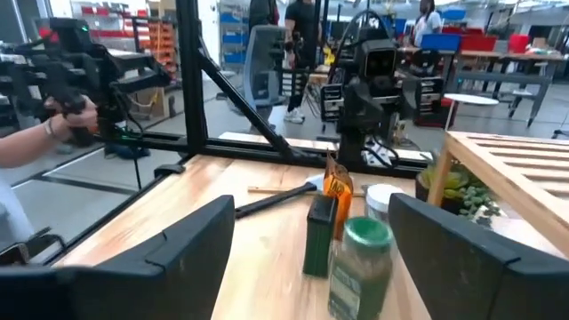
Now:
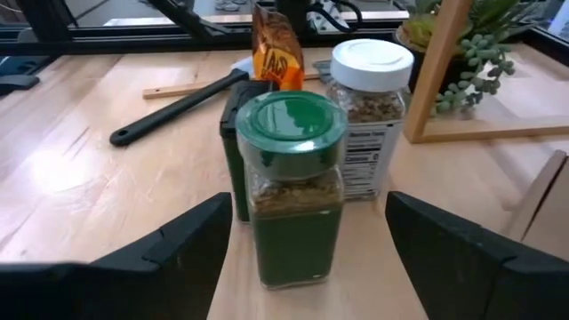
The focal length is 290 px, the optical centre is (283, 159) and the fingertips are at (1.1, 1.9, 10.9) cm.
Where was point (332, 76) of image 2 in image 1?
[367, 202]
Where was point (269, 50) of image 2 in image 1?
[334, 179]
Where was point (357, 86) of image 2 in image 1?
[377, 209]
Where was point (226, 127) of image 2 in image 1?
[311, 217]
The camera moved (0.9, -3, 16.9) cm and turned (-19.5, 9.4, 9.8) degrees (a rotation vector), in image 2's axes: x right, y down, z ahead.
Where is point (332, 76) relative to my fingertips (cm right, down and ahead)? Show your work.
Same point in image 1: (367, 202)
Lens distortion: small, but the shift is too small to rely on once the turn is undone
Depth: about 16.7 cm
Right of the camera = (x - centre x) * depth / focal length = (332 - 283) * 16.7 / 290 = 2.8 cm
Down from the camera = (y - centre y) * depth / focal length = (76 - 159) * 16.7 / 290 = -4.8 cm
From the fingertips = (right, down, depth) - fingertips = (2.8, -4.8, 16.7) - (1.1, 1.9, 10.9) = (1.7, -6.7, 5.8) cm
Between the fingers? no
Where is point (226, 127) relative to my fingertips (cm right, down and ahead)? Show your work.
Same point in image 1: (311, 217)
Lens distortion: small
Without the rotation = (311, 217) rotated by (19.5, -9.4, -9.8) degrees = (264, 116)
Disparity in x = 264 - 226 = 38 px
Pixels from centre = 264 - 283 = -19 px
Depth = (focal length * move right - pixels from centre * move ahead) / disparity = (290 * 0.9 - (-19) * 16.9) / 38 = (261 - (-321.1)) / 38 = 582.1 / 38 = 15.3 cm
Right of the camera = (x - centre x) * depth / focal length = (226 - 283) * 15.3 / 290 = -3.0 cm
Down from the camera = (y - centre y) * depth / focal length = (127 - 159) * 15.3 / 290 = -1.7 cm
From the fingertips = (right, down, depth) - fingertips = (-3.0, -1.7, 15.3) - (1.1, 1.9, 10.9) = (-4.1, -3.6, 4.4) cm
Between the fingers? no
